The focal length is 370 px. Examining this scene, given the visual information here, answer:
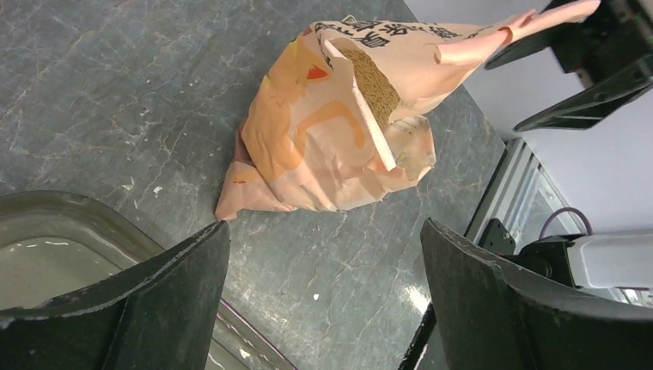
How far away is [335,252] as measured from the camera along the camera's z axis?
447 millimetres

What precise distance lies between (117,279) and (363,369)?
409 millimetres

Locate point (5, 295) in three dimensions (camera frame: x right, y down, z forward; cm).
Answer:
(-23.9, 8.2, 27.7)

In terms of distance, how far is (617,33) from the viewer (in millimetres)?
329

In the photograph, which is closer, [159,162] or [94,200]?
[94,200]

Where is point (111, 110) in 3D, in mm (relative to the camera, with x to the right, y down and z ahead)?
(-201, -69, 346)

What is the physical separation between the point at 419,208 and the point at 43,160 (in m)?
0.440

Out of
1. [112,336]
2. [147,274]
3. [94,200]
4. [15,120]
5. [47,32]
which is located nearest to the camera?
[112,336]

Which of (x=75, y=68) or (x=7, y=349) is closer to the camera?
(x=7, y=349)

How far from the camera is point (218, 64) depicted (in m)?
0.412

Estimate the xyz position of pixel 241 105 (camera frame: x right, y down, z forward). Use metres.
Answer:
(-0.095, -0.089, 0.418)

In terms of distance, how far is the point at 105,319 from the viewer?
66 mm

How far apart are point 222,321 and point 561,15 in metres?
0.366

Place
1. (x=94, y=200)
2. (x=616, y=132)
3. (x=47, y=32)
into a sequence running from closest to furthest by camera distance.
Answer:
(x=94, y=200) → (x=47, y=32) → (x=616, y=132)

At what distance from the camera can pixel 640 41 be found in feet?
1.024

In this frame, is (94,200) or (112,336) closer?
(112,336)

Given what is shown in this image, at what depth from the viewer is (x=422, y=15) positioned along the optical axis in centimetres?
63.0

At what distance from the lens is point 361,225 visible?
0.475 meters

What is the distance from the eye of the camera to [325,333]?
1.373ft

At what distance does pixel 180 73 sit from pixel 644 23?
1.420 ft

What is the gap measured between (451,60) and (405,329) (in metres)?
0.393

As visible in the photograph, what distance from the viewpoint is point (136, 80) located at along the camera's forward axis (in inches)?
14.27
